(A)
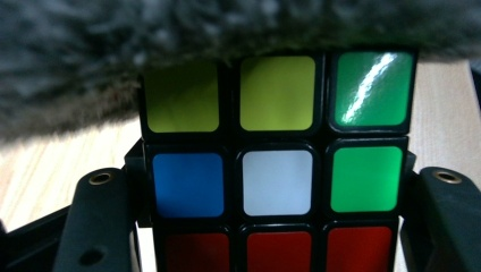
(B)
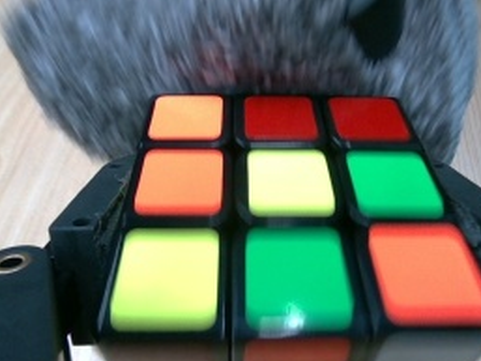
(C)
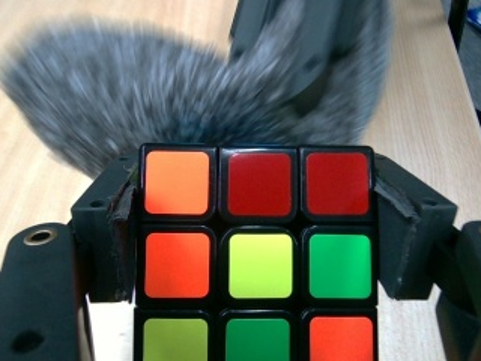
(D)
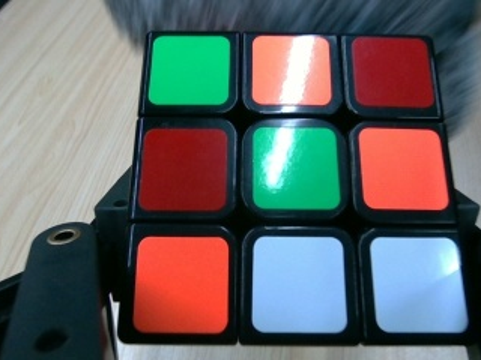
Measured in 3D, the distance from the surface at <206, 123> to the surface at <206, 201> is 2 centimetres.
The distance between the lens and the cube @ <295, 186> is 7 centimetres.
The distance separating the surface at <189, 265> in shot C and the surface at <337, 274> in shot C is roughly 3 centimetres.
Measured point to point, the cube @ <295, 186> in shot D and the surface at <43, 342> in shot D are 5 centimetres apart.
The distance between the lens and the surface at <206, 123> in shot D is 7 centimetres.
